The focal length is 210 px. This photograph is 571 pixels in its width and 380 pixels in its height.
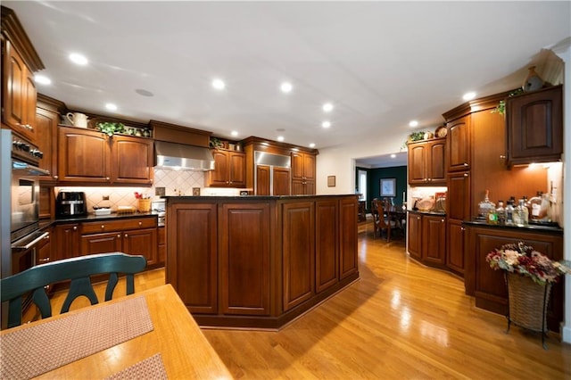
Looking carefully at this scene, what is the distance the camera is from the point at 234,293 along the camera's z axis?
82.4 inches

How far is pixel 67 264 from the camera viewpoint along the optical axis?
42.2 inches

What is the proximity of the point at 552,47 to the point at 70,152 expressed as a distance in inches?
223

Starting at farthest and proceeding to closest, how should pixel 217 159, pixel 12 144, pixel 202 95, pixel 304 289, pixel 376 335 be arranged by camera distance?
pixel 217 159, pixel 202 95, pixel 304 289, pixel 376 335, pixel 12 144

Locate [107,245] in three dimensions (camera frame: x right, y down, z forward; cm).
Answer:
(-261, 82, 311)

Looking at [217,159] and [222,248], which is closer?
[222,248]

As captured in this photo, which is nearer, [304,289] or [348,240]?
[304,289]

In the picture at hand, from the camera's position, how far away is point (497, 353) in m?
1.73

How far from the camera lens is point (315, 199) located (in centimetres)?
247

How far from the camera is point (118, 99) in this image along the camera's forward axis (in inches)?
113

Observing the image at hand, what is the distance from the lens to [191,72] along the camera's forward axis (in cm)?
225

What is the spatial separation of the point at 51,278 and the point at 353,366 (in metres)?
1.97

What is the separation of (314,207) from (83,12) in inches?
97.6

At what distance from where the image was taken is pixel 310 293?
2400 millimetres

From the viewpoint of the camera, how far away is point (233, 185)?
4855 mm

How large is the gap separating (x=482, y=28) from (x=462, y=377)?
2.62m

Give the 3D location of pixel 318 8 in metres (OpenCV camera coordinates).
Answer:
(0.23, -1.25, 1.46)

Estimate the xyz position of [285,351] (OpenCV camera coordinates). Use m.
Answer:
(0.00, 1.35, 1.77)

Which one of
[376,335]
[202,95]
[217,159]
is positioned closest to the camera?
[376,335]

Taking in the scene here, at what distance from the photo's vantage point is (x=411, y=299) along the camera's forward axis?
102 inches

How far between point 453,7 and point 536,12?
2.13 feet

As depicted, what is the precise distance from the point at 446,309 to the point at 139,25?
3969mm

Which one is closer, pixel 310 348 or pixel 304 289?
pixel 310 348
